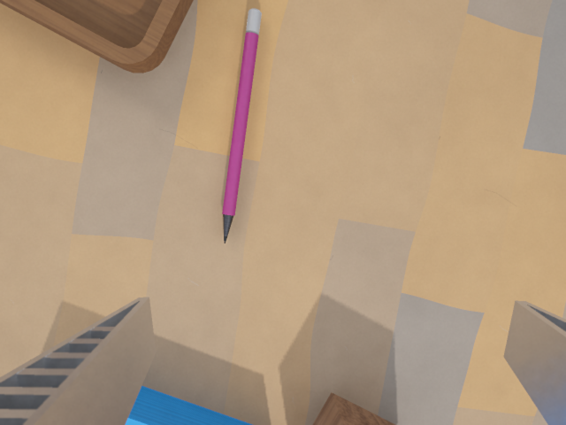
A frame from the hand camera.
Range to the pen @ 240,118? approx. 8.2 in
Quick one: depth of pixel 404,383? approx. 9.4 in
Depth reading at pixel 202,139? approx. 8.5 in
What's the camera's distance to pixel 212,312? approx. 8.9 in
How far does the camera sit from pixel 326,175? approx. 8.8 in
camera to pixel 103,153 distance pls approx. 8.3 in
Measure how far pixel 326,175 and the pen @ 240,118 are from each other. approx. 2.3 in
